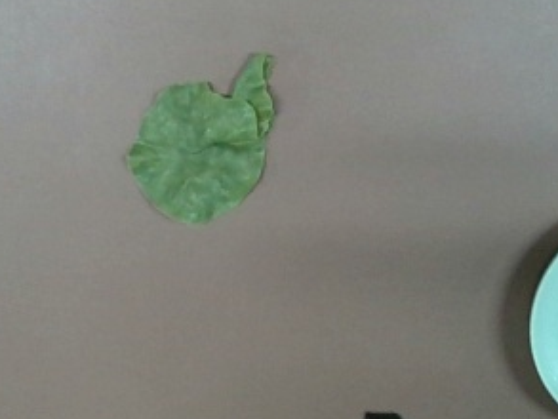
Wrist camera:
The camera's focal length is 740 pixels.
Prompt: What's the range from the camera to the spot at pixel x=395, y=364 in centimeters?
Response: 65.1 cm.

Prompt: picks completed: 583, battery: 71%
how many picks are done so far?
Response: 583 picks are done so far.

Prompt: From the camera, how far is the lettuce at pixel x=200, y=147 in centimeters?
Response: Approximately 59.6 cm.

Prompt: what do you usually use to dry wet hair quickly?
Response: A hair dryer

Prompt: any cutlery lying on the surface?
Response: No, there's no cutlery in view.

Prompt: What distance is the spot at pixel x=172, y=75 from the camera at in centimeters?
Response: Roughly 58.4 cm.

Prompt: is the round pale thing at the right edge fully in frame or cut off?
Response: It's cut off by the right edge of the frame.

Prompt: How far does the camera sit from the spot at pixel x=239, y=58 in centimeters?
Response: Close to 58.7 cm.

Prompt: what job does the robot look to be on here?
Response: Probably picking up the leafy green piece

